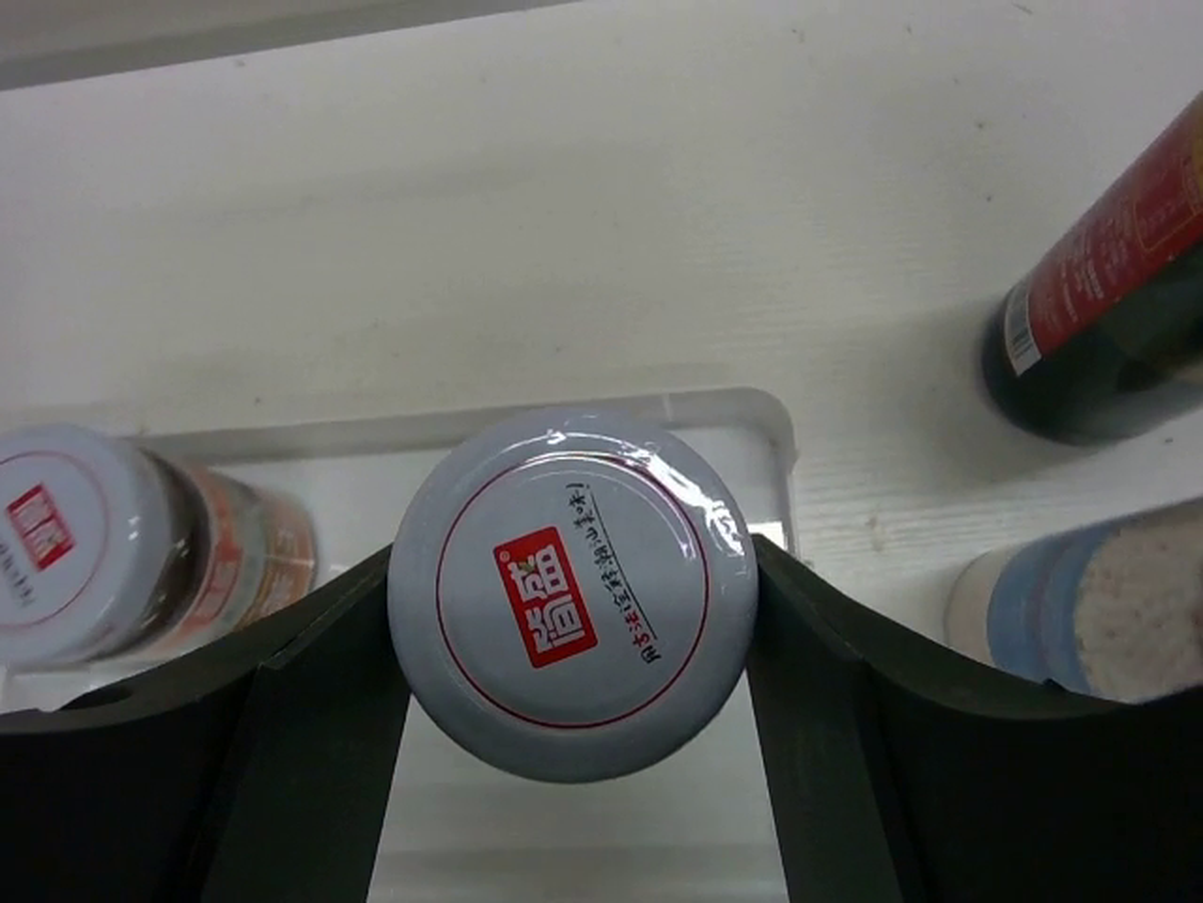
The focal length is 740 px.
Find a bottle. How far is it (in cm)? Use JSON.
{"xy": [1093, 348], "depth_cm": 20.0}
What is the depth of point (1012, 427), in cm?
26.1
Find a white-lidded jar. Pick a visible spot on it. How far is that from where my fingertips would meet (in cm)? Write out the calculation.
Where the fingertips would meet: pixel (579, 554), depth ≈ 14.9 cm
White-lidded jar: pixel (574, 565), depth ≈ 12.2 cm
Forward = object depth - fingertip depth = 12.2 - 14.9 = -2.7 cm
Right of the fingertips ≈ 0.0 cm
Down from the fingertips ≈ -0.2 cm
Straight-line distance = √(forward² + right² + down²) = √((-2.7)² + 0.0² + (-0.2)²) = 2.7 cm
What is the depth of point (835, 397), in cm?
27.1
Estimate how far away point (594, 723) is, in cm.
12.0
